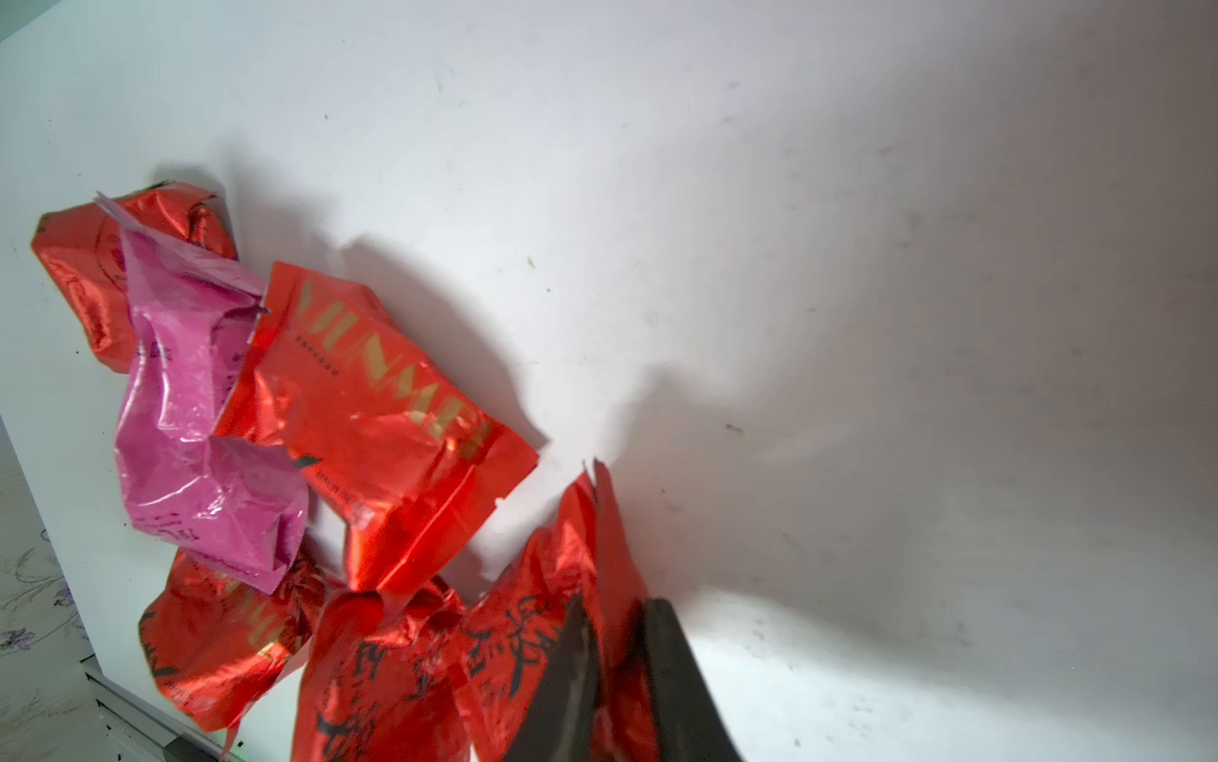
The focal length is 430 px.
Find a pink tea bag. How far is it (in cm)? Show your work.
Position in the image: (213, 493)
Edge pixels: (161, 233), (232, 575)
Size in pixels = √((232 − 161)² + (575 − 233)²) = 349 px
True size ≈ 11.7 cm
Distance from the camera = focal length × true size / size in pixels = 430 × 11.7 / 349 = 14.4 cm
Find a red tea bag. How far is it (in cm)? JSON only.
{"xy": [222, 633], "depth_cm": 15.6}
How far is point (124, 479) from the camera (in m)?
0.130
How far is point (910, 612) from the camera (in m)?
0.087
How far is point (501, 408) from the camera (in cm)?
11.8
